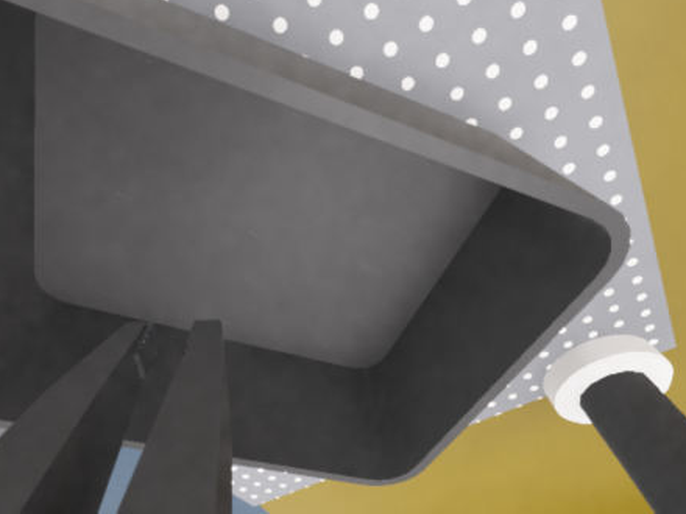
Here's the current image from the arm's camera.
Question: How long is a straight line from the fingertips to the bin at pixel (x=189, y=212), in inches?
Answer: 3.8

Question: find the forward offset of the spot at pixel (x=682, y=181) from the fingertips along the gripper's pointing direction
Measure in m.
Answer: 0.098

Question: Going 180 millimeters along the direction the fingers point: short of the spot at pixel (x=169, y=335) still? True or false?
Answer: false

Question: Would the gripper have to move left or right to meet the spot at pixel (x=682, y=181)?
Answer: right

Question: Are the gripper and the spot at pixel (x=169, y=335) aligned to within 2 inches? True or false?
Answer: false

